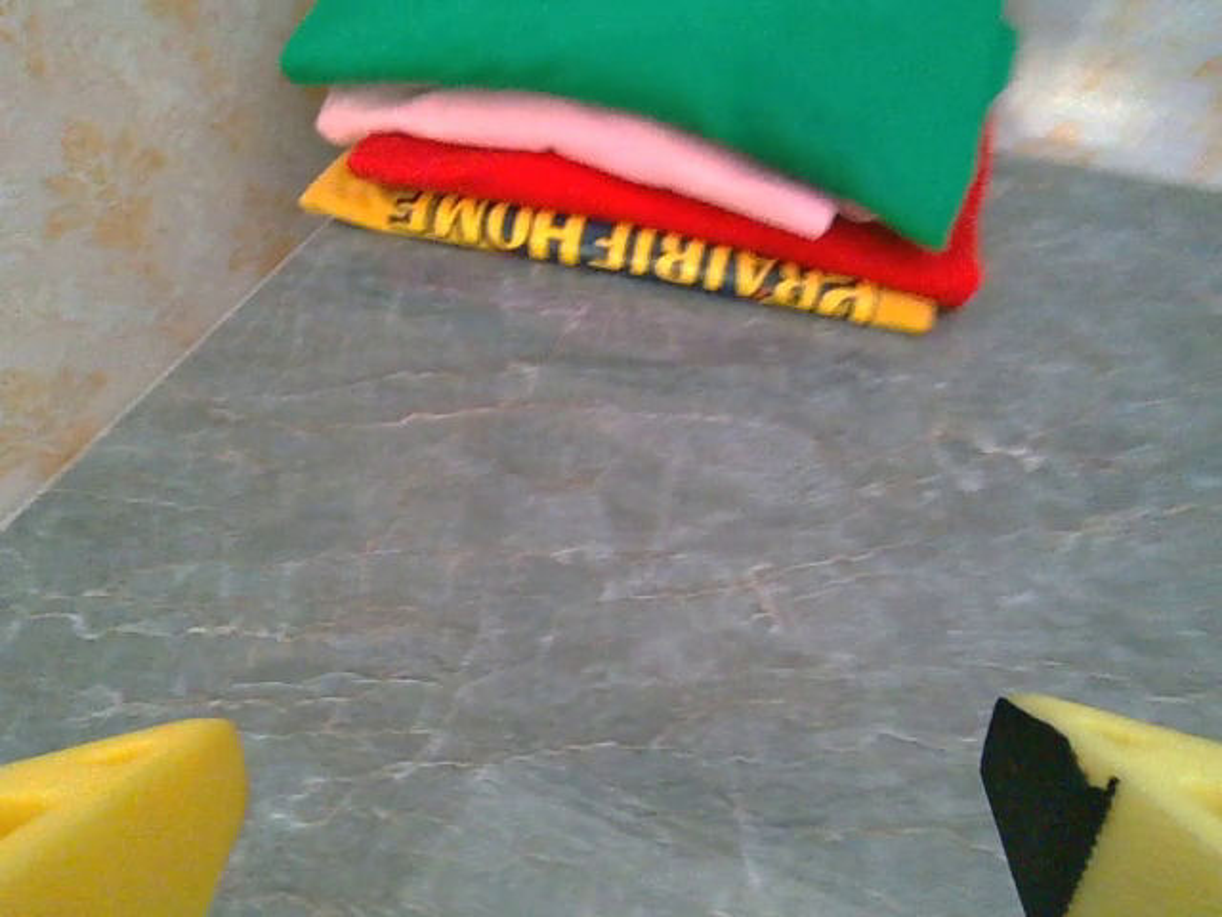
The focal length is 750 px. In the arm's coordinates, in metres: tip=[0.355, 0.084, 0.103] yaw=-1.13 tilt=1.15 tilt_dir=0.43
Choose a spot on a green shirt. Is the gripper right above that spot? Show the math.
Green shirt: pixel (726, 67)
Going straight down, the gripper lands at: (604, 890)
Offset right in the image ≈ 0.043 m
Offset up in the image ≈ 0.252 m
Image right, in the arm's axes = (cos(yaw), sin(yaw)) = (cos(-1.13), sin(-1.13)) = (0.427, -0.904)
Image up, in the arm's axes = (-sin(yaw), cos(yaw)) = (0.904, 0.427)
Move = offset right × image right + offset up × image up = 0.043 × (0.427, -0.904) + 0.252 × (0.904, 0.427) = (0.246, 0.069) m
New position = tip + move = (0.355, 0.084) + (0.246, 0.069) = (0.601, 0.153) m
Length of the move = √(0.246² + 0.069²) = 0.255 m
Lined up (within 0.02 m)? 0.255 ≥ 0.02, so no
